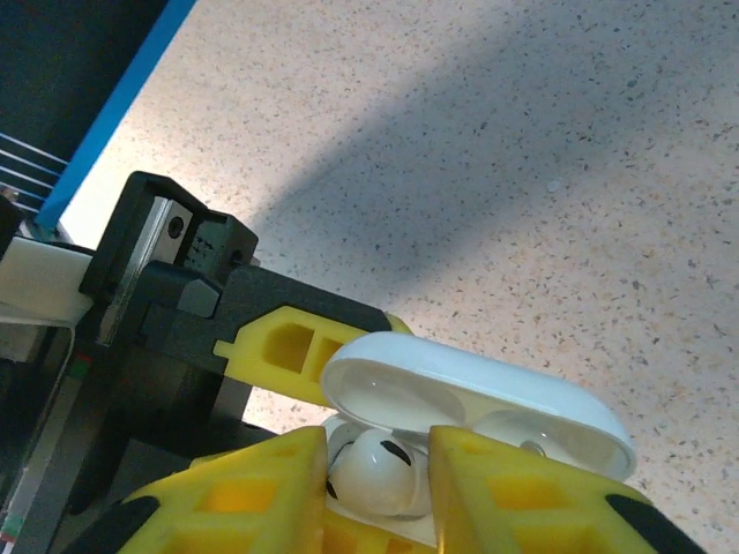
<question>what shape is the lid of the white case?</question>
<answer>a rounded, elongated oval</answer>
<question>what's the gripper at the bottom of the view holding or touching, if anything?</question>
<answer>its yellow fingers are around a white earbud in the open case.</answer>
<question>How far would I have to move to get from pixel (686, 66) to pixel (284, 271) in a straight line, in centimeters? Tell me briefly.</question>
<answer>approx 28.1 centimetres</answer>
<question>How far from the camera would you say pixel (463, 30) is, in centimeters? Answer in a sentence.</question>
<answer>Pixel (463, 30) sits about 32.0 centimetres away.</answer>
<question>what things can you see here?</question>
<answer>earbud, open case, yellow and black grippers, speckled surface</answer>
